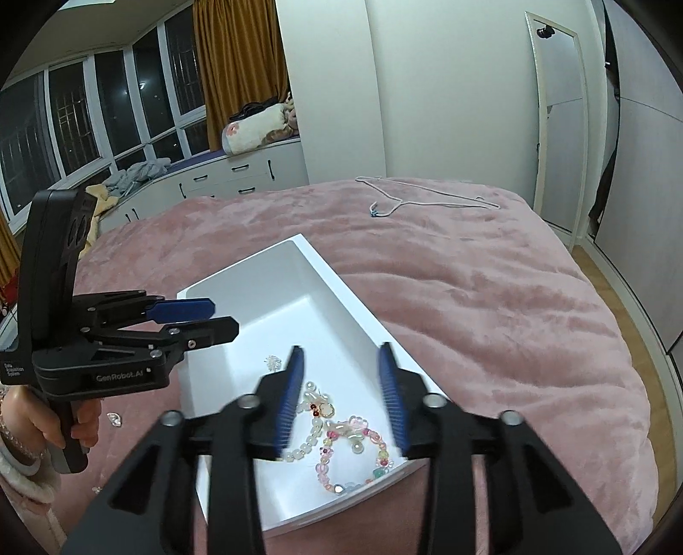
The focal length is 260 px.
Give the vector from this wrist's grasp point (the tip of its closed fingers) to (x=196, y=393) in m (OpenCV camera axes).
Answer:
(-0.131, 0.061, 0.065)

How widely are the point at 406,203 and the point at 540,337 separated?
1.316ft

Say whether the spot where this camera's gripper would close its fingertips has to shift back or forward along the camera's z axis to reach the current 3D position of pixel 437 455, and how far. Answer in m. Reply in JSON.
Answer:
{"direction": "back", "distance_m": 0.073}

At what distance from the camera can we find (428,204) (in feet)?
1.753

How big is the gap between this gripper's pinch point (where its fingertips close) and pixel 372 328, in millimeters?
78

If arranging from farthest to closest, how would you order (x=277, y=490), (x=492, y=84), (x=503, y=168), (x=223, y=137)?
(x=223, y=137)
(x=503, y=168)
(x=492, y=84)
(x=277, y=490)

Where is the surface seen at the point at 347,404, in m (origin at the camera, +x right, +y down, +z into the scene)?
(0.006, 0.127, 0.255)

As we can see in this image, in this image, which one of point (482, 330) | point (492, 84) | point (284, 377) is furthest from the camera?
point (492, 84)

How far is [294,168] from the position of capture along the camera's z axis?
1.483m

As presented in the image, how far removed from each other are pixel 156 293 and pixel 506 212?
0.739 m

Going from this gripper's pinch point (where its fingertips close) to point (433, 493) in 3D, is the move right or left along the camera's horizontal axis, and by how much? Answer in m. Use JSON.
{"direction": "right", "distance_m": 0.021}

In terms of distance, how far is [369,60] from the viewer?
807 millimetres

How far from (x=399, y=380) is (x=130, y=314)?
19.3cm

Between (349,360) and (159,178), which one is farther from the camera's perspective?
(159,178)

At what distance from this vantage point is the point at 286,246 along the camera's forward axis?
0.334 m

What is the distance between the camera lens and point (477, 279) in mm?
343

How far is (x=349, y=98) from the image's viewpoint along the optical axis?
3.080 ft

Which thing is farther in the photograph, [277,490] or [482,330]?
[482,330]

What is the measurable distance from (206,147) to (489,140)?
2.341 metres

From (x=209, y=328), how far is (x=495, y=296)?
333 millimetres

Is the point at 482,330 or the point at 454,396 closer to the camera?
the point at 454,396

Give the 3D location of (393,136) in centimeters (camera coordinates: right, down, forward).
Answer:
(23.9, -68.0, 106.0)

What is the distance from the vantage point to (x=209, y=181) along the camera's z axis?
160.9cm

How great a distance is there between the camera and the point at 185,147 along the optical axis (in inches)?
79.20

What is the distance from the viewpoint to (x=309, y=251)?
302 millimetres

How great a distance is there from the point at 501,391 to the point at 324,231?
0.406 metres

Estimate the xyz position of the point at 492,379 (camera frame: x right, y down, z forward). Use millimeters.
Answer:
(160, 101, 232)
